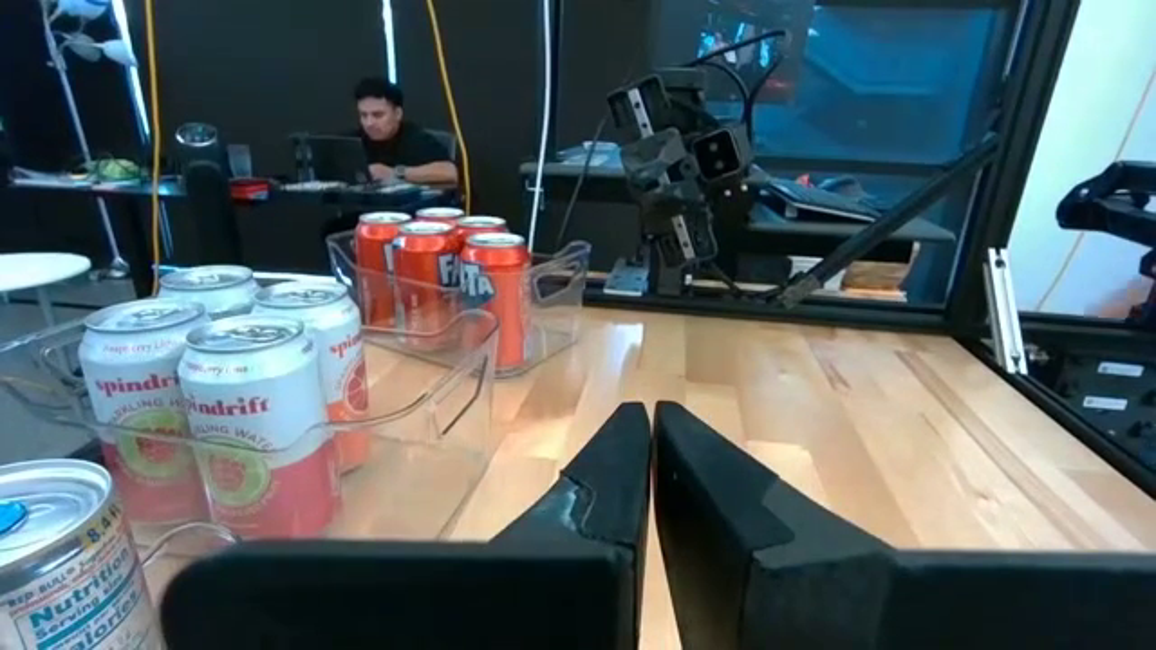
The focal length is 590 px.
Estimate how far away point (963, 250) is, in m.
0.692
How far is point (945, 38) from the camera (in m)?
2.910
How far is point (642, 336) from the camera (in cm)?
67.4
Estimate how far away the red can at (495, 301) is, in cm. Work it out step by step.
Actual size ≈ 5.7 cm
Endpoints: (465, 301), (528, 301)
Size in pixels = 528 − 465 = 63 px
Depth = focal length × actual size / size in pixels = 590 × 5.7 / 63 = 53.4 cm
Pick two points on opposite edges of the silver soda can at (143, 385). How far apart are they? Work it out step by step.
Actual size ≈ 13.0 cm
Endpoints: (142, 522), (144, 300)
Size in pixels = √((144 − 142)² + (522 − 300)²) = 222 px
